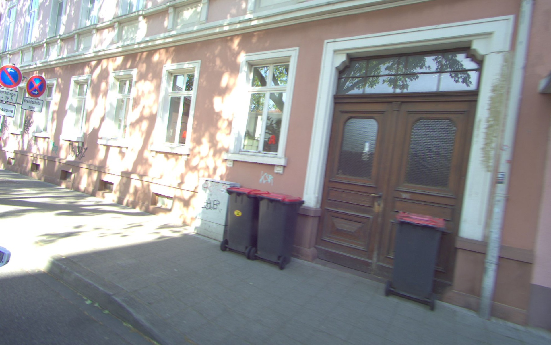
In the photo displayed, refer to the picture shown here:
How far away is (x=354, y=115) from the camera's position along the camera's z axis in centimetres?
479

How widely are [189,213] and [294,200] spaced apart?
9.26 feet

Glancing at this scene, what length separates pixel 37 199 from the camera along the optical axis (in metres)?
7.09

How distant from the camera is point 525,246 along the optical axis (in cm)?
339

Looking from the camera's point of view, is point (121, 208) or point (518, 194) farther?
point (121, 208)

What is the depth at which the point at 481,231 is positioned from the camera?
3.62 metres

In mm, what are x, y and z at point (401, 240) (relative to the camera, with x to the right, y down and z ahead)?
(1555, 723, 3516)

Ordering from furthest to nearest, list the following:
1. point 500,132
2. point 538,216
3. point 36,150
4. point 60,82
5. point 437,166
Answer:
point 36,150 → point 60,82 → point 437,166 → point 500,132 → point 538,216

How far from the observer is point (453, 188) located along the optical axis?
399 cm

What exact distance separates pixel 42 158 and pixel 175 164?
717 cm

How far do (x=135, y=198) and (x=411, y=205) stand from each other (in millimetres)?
6453

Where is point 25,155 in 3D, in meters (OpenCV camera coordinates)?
(-9.93, -0.94, 11.18)

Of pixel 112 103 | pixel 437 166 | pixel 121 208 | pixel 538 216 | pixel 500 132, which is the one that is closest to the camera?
pixel 538 216

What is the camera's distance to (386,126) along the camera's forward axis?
14.7 ft

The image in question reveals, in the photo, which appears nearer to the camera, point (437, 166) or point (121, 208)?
point (437, 166)

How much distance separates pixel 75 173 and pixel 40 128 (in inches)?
152

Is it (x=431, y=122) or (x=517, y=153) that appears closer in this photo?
(x=517, y=153)

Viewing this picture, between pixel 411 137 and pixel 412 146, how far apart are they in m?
0.14

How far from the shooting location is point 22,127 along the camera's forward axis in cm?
1173

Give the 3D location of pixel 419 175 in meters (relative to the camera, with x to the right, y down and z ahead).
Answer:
(2.14, -0.06, 4.24)

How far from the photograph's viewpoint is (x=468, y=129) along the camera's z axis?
12.9 ft

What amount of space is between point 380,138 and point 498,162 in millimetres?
1548

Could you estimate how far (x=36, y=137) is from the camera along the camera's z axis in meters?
11.0
